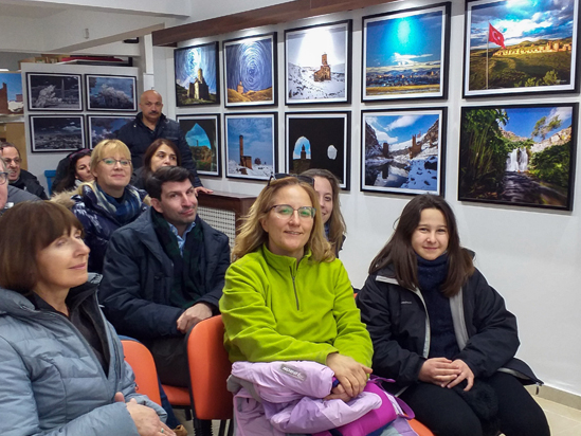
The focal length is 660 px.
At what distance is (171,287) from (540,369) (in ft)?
7.25

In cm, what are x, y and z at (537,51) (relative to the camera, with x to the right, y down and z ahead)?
(135, -91, 352)

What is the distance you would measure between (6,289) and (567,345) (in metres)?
2.96

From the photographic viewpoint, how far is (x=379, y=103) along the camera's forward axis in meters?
4.47

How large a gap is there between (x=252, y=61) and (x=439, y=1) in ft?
6.28

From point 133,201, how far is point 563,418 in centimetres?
261

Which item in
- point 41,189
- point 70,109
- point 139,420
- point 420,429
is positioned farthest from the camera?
point 70,109

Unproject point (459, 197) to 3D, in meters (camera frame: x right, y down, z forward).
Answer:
(1.04, -0.13, 4.00)

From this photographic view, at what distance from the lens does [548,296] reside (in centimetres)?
363

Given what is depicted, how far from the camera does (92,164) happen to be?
12.0ft

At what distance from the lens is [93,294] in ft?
6.50

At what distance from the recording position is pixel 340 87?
15.5 feet

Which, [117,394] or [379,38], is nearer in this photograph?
[117,394]

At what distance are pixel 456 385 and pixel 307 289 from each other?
2.16ft

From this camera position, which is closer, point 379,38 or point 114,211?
point 114,211

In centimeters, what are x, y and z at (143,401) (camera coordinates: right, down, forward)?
(-43, 53, 195)

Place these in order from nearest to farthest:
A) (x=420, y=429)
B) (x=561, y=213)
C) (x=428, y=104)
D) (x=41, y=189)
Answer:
(x=420, y=429) → (x=561, y=213) → (x=428, y=104) → (x=41, y=189)

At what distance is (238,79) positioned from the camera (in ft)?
18.5

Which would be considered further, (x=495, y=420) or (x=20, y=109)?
(x=20, y=109)

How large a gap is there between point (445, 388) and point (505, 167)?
5.90 feet

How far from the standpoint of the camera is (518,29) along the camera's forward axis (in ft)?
11.8

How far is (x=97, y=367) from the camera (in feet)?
6.01

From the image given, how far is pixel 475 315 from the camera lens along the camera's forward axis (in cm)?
257
